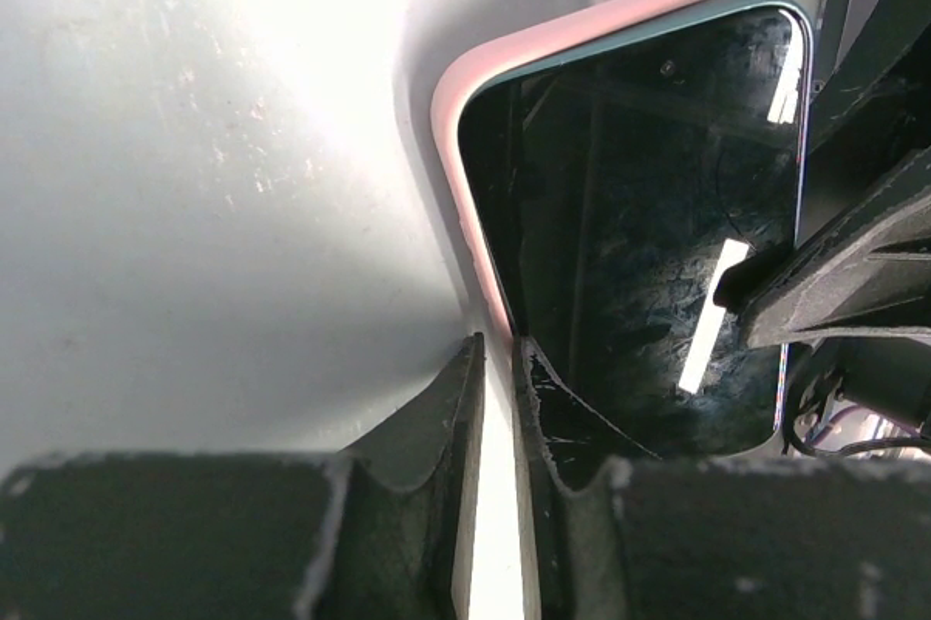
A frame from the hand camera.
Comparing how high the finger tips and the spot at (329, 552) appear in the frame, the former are higher.
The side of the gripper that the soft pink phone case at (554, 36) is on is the right.
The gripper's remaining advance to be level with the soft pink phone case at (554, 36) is 2.6 cm.
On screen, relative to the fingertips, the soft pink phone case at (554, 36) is higher.
